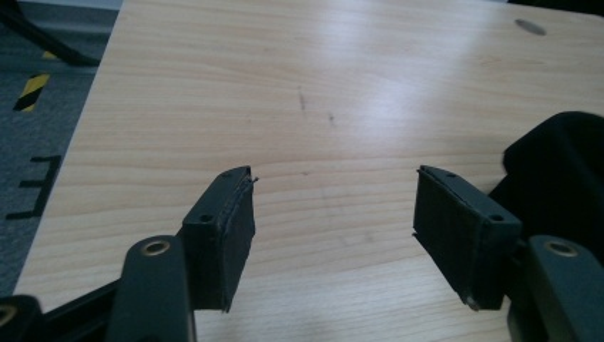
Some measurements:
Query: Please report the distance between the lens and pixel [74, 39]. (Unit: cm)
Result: From where the picture was taken, pixel [74, 39] is about 115.5 cm away.
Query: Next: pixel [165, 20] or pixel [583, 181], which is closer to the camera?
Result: When pixel [165, 20] and pixel [583, 181] are compared by distance to the camera, the closer is pixel [583, 181].
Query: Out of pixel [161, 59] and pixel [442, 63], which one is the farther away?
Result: In this photo, of pixel [161, 59] and pixel [442, 63], the more distant one is pixel [442, 63].
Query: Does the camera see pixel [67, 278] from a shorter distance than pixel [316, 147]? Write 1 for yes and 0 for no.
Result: 1
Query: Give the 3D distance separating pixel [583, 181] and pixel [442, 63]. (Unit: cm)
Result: As the crow flies, pixel [583, 181] to pixel [442, 63] is 22.8 cm.
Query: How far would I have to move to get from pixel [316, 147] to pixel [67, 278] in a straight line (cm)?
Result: The distance from pixel [316, 147] to pixel [67, 278] is 15.2 cm.
